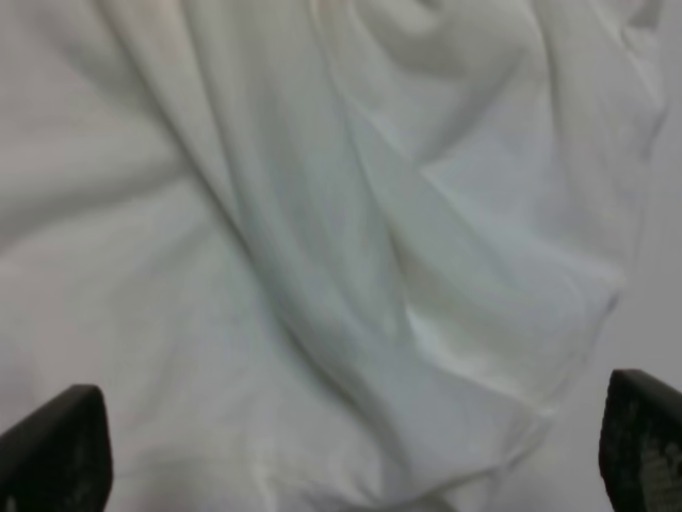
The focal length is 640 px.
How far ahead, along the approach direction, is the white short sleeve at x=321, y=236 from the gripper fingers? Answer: 2.0 in.
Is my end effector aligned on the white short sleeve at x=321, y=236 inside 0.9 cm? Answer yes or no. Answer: No.
